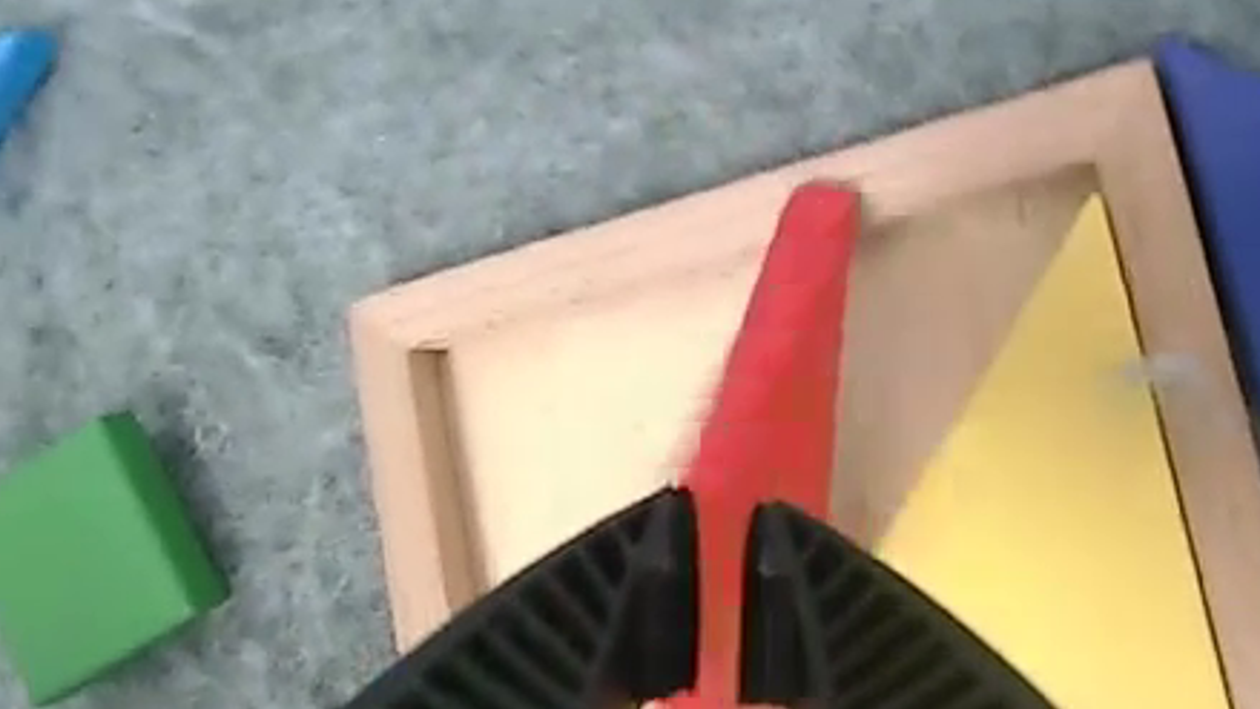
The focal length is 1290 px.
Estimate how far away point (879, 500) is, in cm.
17.3
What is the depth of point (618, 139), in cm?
19.3
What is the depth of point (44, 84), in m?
0.231
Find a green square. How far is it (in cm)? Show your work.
Position in the image: (84, 552)
Edges: (30, 459), (135, 653)
Size in pixels = √((135 − 30)² + (653 − 459)²) = 221 px
Real size ≈ 3.6 cm
Distance from the camera = focal length × real size / size in pixels = 1290 × 3.6 / 221 = 21.0 cm
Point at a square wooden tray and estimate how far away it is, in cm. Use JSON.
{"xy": [535, 380], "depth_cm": 19.2}
